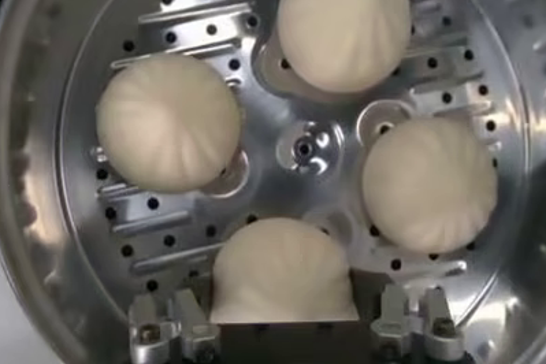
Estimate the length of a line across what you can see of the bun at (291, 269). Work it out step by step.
Physical span ≈ 7.0 cm
Edge pixels: (214, 271), (348, 269)
Span in pixels = √((348 - 214)² + (271 - 269)²) = 134 px
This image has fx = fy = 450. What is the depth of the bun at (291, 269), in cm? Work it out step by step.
Distance from the camera = focal length × physical span / span in pixels = 450 × 7.0 / 134 = 23.5 cm
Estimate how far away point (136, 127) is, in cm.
21.3
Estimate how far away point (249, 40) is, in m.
0.26
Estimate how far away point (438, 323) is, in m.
0.16
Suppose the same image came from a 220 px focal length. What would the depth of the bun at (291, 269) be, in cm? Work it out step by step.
Distance from the camera = focal length × physical span / span in pixels = 220 × 7.0 / 134 = 11.5 cm
